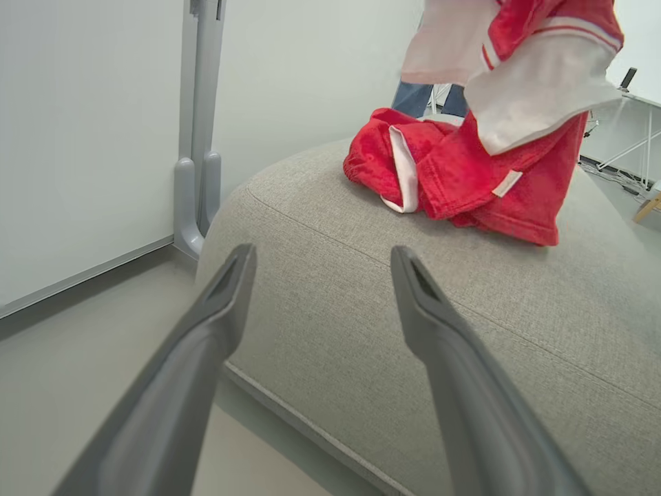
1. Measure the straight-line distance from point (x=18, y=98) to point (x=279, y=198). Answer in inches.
Around 12.3in
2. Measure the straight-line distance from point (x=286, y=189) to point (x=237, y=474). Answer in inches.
Around 14.2in
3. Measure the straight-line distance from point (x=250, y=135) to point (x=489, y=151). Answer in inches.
Around 21.3in
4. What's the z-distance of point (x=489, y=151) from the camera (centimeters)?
Around 31.1cm
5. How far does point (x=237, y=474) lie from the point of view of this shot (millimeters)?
Around 418mm
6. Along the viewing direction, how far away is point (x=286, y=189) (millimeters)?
Around 362mm
